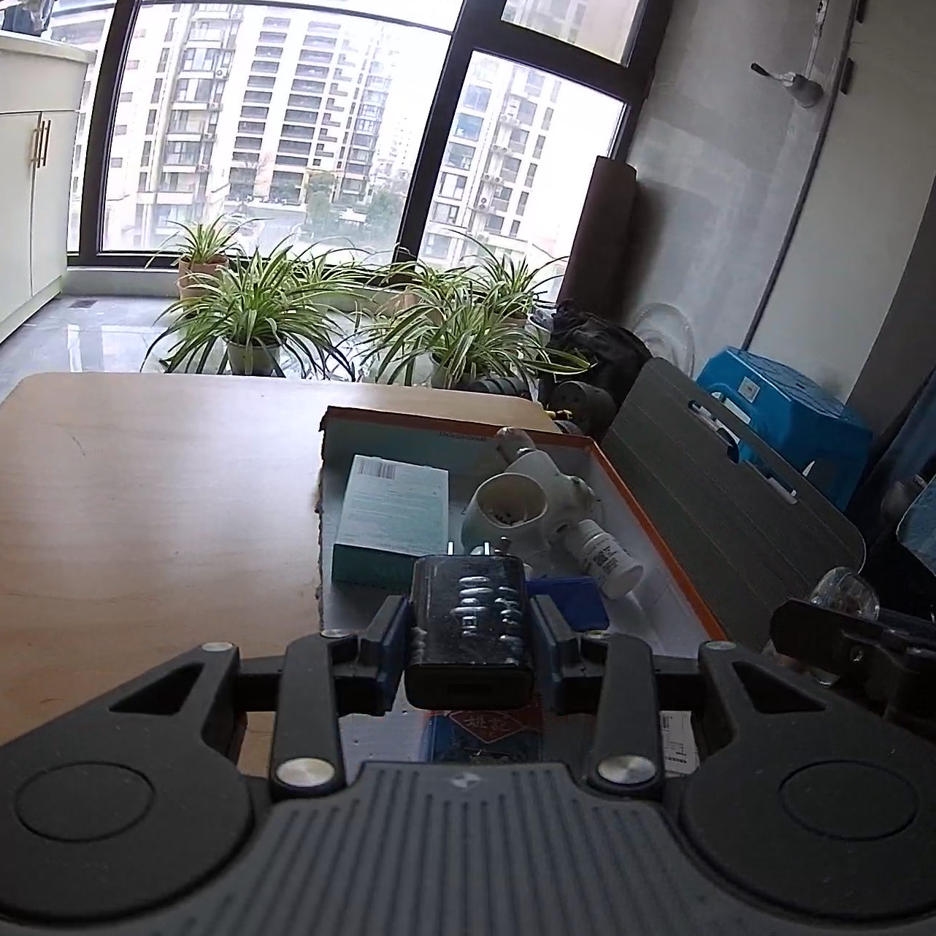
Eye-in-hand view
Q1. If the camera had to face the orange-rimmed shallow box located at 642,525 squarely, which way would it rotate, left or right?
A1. Right

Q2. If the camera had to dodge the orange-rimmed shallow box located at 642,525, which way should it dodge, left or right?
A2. Left

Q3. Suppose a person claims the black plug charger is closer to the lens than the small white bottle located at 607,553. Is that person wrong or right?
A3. Right

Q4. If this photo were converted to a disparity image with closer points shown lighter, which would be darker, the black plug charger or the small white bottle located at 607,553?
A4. The small white bottle

